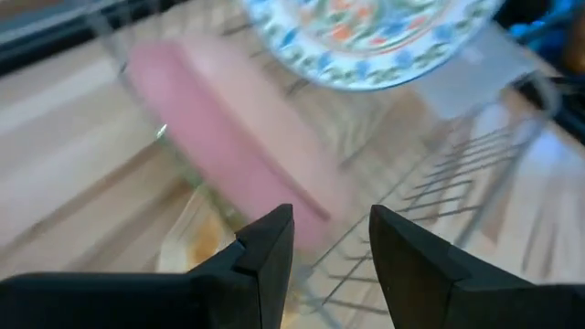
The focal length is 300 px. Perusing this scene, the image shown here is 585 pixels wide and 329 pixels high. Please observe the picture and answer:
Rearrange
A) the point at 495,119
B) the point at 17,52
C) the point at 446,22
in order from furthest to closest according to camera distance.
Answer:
the point at 495,119
the point at 17,52
the point at 446,22

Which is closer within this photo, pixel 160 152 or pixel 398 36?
pixel 398 36

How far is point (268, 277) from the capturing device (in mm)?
67

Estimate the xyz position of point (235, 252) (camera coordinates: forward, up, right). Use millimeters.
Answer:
(68, -19, -14)

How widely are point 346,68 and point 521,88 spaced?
0.520 metres

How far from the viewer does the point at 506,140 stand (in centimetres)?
49.3

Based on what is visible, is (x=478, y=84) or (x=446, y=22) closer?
(x=446, y=22)

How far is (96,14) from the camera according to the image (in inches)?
13.37

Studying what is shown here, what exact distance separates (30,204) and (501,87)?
487mm

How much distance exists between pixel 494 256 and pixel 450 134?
0.182 metres

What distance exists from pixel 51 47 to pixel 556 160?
75.4 centimetres

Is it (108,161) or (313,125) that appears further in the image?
(313,125)

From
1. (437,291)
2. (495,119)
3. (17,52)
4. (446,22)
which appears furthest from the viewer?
(495,119)

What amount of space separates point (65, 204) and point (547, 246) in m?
0.587

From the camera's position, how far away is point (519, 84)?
1.920 feet

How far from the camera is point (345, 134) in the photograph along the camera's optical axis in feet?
1.257

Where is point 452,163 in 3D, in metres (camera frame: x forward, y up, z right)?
(0.428, 0.007, 0.230)

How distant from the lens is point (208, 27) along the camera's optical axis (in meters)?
0.385

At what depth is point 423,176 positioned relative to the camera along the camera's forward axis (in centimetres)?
39.8

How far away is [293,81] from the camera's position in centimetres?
39.3

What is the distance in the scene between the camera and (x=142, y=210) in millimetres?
272

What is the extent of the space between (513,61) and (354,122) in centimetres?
18.5

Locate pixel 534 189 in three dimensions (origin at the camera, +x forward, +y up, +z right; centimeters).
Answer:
(46.1, -3.4, 37.7)
